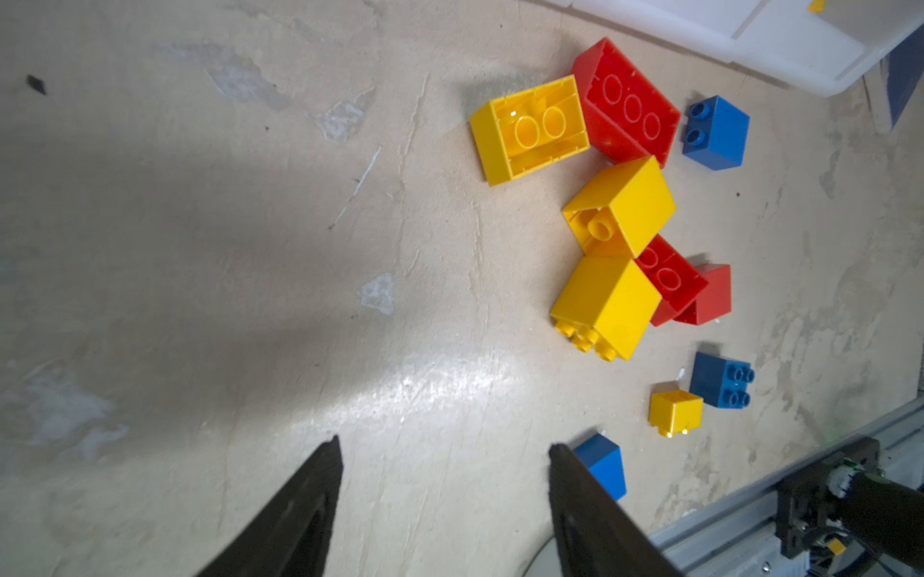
Is the claim 'the bins at 770,39 is not on the right side of the photo' correct? -> no
Which side edge of the image is the blue lego at 602,464 not close to, right or left? -> left
